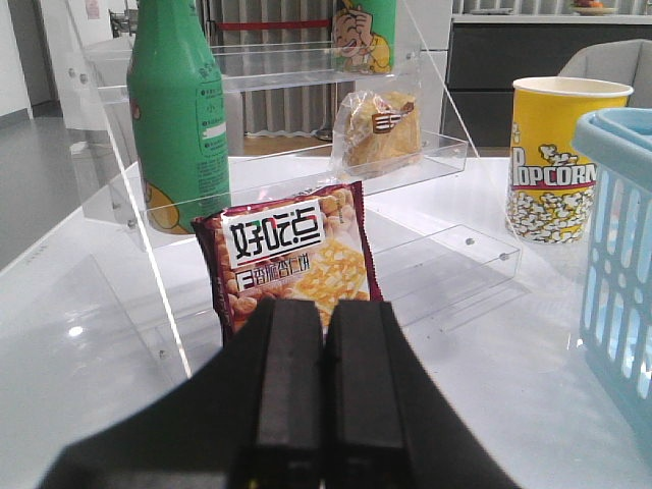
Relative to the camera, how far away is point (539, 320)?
1.481 ft

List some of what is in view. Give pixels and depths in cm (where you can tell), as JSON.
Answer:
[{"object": "maroon-edged cracker packet", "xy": [293, 257], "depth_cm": 37.0}, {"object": "bread", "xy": [380, 126], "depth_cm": 45.5}, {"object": "popcorn cup", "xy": [559, 158], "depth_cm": 54.2}, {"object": "white table", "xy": [489, 367], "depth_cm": 39.2}, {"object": "green bottle", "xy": [174, 112], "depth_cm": 34.3}, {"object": "clear acrylic shelf", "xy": [427, 153]}]

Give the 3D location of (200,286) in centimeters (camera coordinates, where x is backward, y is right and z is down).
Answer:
(-50.4, -12.8, 6.5)

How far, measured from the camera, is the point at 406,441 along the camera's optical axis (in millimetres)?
71

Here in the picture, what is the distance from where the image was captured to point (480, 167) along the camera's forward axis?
2.825 feet

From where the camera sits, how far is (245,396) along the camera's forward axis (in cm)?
7.8

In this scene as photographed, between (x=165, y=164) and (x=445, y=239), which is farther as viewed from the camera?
(x=445, y=239)

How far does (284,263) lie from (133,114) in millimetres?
149

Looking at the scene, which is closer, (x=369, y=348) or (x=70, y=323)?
(x=369, y=348)

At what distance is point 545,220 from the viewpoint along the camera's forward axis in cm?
58.0

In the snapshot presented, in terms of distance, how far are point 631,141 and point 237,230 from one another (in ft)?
0.830

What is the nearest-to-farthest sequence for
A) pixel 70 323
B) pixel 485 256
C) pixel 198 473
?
pixel 198 473 < pixel 70 323 < pixel 485 256

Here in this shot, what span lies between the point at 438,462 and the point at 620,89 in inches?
23.16

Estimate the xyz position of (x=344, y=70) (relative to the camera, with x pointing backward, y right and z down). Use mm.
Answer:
(-530, 19, -160)

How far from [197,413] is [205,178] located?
0.309 m

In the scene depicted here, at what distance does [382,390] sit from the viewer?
0.268 ft

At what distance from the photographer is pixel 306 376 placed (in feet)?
0.284

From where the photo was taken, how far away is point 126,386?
14.69 inches
